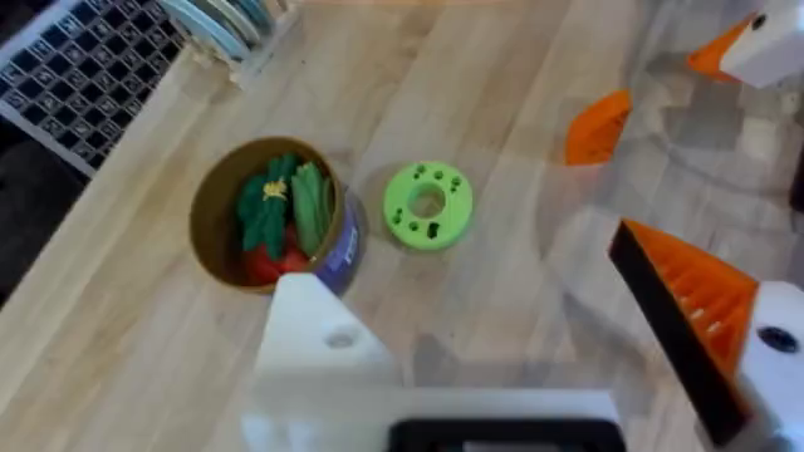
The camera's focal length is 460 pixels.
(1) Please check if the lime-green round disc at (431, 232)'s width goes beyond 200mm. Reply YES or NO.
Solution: NO.
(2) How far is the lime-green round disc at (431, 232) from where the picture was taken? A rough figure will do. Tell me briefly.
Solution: Close to 441mm.
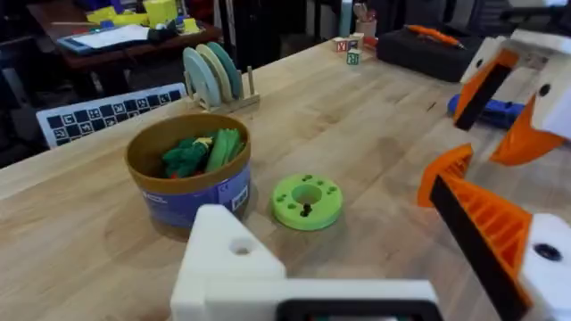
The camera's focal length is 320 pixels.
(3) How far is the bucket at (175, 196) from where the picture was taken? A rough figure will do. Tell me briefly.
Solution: Close to 313mm.
